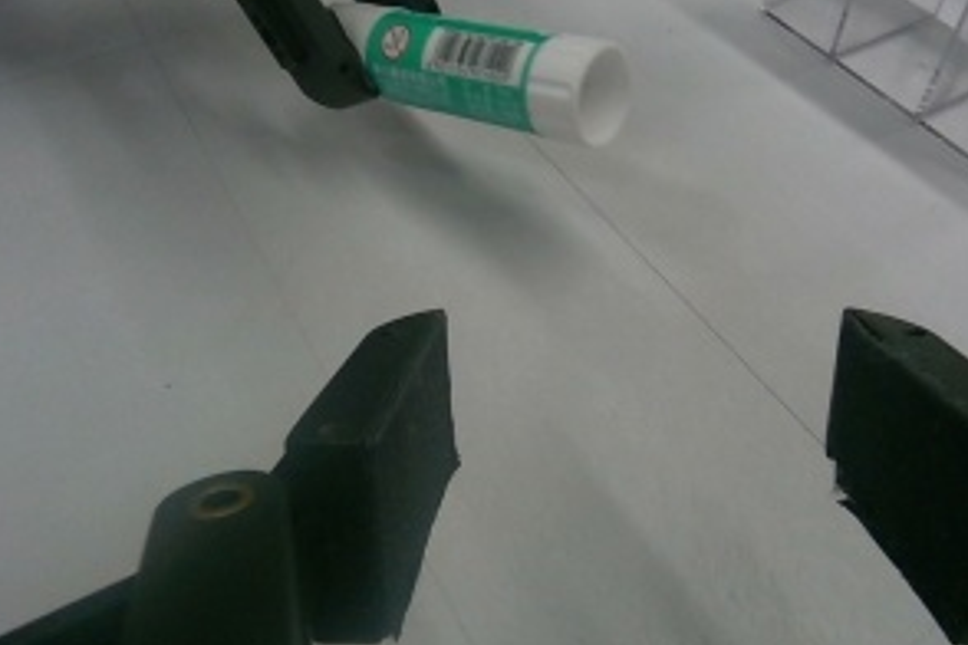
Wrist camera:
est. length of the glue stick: 7cm
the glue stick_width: 2cm
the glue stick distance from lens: 17cm
